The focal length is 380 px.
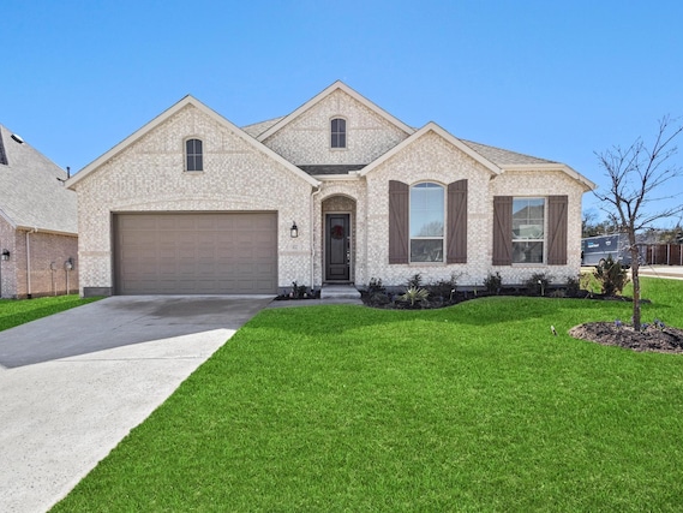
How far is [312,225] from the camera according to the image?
11.3 meters

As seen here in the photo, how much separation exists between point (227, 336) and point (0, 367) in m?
2.95

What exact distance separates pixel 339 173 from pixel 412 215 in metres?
2.62

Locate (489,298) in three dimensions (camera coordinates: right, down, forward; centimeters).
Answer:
(374, 106, 949)

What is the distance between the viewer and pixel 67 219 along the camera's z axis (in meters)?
15.6

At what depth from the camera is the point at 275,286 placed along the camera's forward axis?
448 inches

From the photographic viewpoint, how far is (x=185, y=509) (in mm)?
2226

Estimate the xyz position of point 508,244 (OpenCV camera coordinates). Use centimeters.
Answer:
(513, -37, 1150)

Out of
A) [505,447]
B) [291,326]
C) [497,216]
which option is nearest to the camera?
[505,447]

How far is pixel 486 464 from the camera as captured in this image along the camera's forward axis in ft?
8.60

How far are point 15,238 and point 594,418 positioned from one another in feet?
53.9

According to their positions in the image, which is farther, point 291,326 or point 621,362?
point 291,326

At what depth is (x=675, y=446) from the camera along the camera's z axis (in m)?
2.83

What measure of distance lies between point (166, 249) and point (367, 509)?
10.9 metres

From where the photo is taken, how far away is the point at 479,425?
10.4 feet

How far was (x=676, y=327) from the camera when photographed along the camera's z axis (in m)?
6.57

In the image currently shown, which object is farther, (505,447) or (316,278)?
(316,278)

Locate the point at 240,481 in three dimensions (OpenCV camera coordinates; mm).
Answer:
(-664, 1479, 2479)

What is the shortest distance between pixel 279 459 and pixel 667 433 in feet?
10.2

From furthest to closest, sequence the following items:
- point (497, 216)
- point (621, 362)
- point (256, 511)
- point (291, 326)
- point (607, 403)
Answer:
point (497, 216) → point (291, 326) → point (621, 362) → point (607, 403) → point (256, 511)

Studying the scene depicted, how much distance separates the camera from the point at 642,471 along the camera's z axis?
99.3 inches

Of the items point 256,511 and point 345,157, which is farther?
point 345,157

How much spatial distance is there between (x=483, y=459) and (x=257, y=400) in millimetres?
2109
